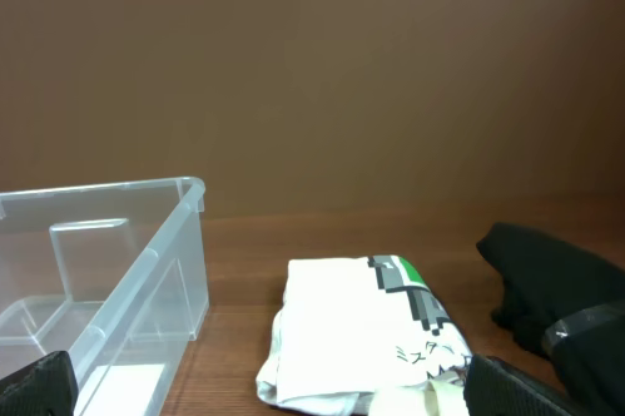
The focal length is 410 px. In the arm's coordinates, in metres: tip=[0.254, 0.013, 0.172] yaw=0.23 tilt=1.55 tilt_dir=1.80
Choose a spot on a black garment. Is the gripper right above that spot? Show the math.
Black garment: pixel (619, 362)
Going straight down, the gripper lands: below the picture
Error right in the picture ≈ 0.188 m
Error up in the picture ≈ 0.110 m
Picture right, in the arm's axes = (cos(yaw), sin(yaw)) = (cos(0.23), sin(0.23)) = (0.974, 0.228)
Picture up, in the arm's axes = (-sin(yaw), cos(yaw)) = (-0.228, 0.974)
Move = error right · picture right + error up · picture up = 0.188 · (0.974, 0.228) + 0.110 · (-0.228, 0.974) = (0.158, 0.150) m
Target = tip + move = (0.254, 0.013) + (0.158, 0.150) = (0.412, 0.163) m
Length of the move = √(0.158² + 0.150²) = 0.218 m
Lined up (within 0.02 m)? 0.218 ≥ 0.02, so no
